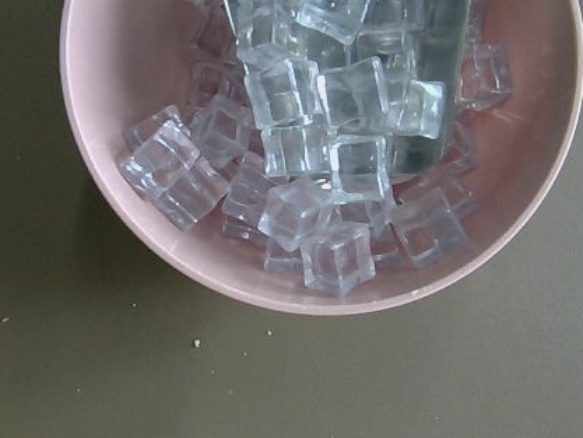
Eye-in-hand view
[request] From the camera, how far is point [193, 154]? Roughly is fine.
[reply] 27 centimeters
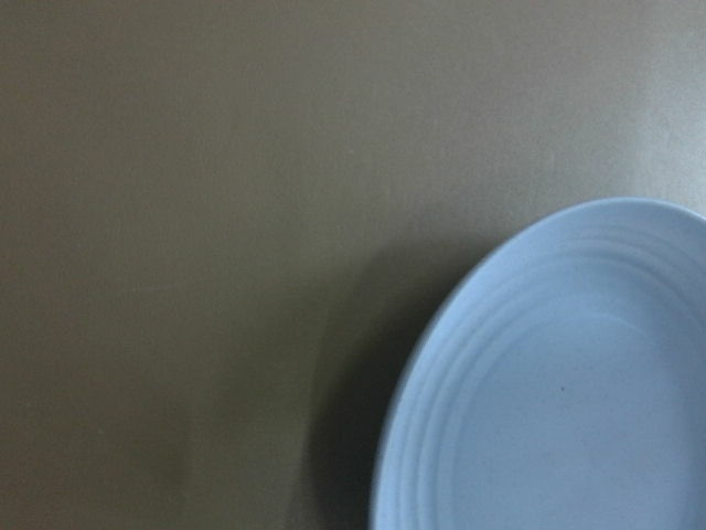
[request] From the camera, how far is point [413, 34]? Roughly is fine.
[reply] 20 centimeters
